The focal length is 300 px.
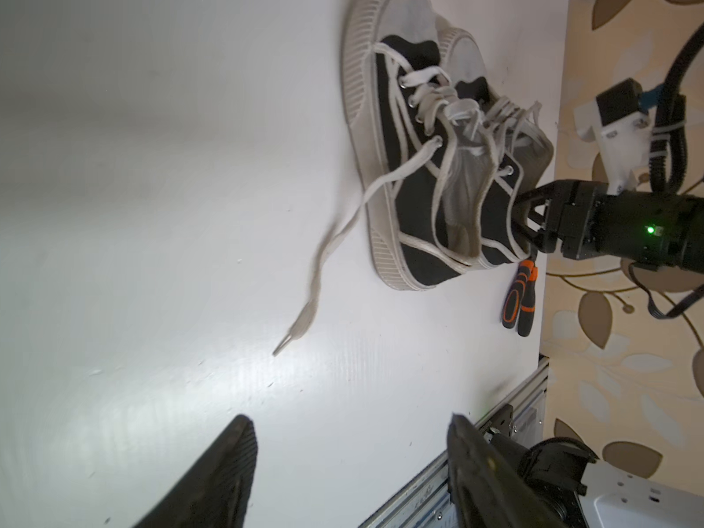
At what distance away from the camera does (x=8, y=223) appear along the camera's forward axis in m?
0.14

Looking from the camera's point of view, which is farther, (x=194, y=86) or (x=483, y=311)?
(x=483, y=311)

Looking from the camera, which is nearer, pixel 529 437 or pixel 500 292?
pixel 500 292

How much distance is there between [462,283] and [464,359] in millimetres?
108

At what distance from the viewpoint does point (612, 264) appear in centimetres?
58.1

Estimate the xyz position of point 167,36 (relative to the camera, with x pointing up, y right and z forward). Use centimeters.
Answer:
(12.0, -10.5, 16.6)

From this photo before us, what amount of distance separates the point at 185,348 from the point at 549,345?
0.76 meters

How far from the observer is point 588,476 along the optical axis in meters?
0.37

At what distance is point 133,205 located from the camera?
0.17m

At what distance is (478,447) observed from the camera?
0.253 ft

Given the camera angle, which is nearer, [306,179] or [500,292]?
[306,179]

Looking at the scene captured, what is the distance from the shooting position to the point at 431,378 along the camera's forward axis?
375mm

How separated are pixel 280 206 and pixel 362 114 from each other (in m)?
0.10

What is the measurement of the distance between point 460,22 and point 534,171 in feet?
0.60

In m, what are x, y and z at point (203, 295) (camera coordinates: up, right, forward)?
(-0.020, -0.098, 0.193)

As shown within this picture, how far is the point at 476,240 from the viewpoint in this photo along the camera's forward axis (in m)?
0.26

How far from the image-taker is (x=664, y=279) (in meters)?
0.53

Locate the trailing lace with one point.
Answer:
(307, 319)
